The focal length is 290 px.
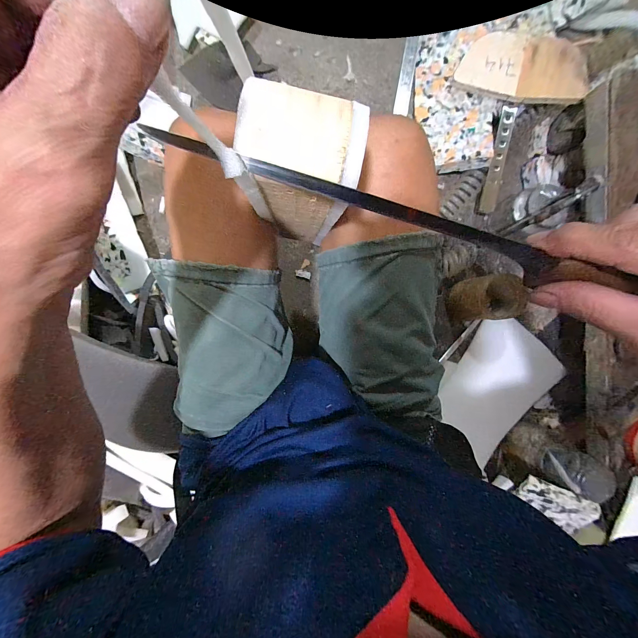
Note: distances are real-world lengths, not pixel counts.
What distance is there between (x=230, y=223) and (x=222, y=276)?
4.8 centimetres

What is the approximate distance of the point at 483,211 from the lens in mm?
640

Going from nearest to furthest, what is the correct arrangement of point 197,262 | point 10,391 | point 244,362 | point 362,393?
point 10,391
point 197,262
point 244,362
point 362,393

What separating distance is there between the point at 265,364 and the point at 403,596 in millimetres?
236

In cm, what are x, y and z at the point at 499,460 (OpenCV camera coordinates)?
(43.2, 33.7, 68.3)

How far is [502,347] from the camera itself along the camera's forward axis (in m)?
0.674

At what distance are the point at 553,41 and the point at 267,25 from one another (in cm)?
60.8

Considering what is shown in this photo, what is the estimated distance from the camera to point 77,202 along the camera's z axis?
0.080 meters

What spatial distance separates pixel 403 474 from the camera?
0.901 ft

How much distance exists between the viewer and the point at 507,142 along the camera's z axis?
2.006 ft

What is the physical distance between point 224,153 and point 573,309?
210 millimetres

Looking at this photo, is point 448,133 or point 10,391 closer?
point 10,391

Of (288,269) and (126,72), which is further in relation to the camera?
(288,269)

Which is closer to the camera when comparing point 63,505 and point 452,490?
point 63,505

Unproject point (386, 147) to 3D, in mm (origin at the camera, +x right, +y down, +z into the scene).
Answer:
(59, -149, 248)

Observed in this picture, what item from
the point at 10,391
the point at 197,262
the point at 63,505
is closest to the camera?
the point at 10,391

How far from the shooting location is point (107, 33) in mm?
75

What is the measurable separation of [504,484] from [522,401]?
20.2 centimetres

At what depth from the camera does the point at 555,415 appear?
0.690 m

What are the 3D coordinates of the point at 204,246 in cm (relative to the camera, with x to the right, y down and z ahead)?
(-10.5, -6.7, 26.0)

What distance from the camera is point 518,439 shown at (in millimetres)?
645

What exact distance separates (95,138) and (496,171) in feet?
2.500

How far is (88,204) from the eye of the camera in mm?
82
